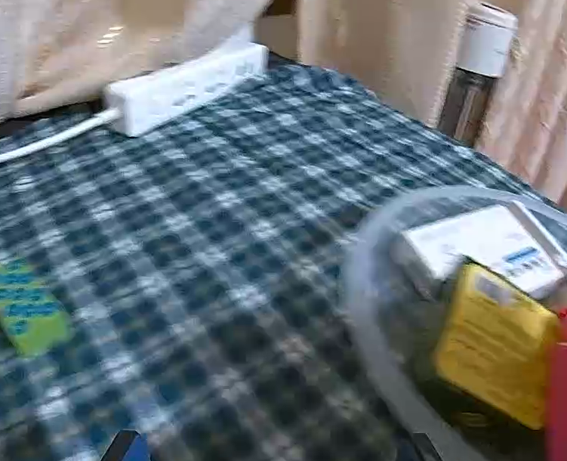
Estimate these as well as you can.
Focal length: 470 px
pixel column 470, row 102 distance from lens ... 660 millimetres
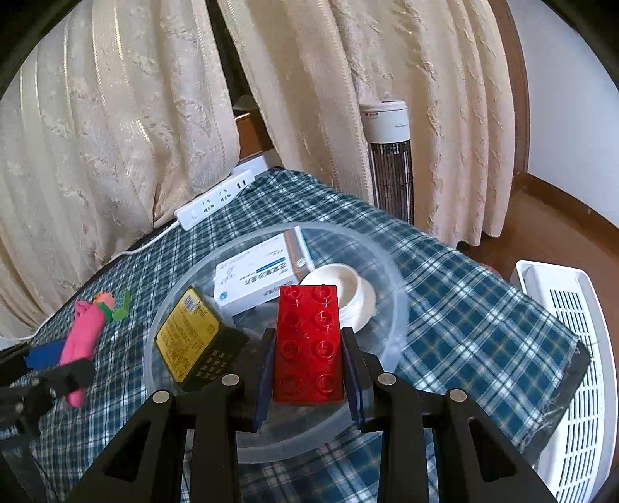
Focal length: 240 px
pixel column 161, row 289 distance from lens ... 291 millimetres
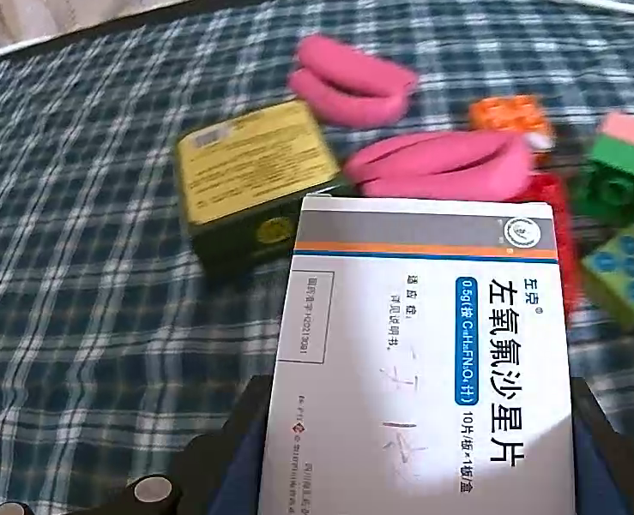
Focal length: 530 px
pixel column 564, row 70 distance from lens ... 271 millimetres
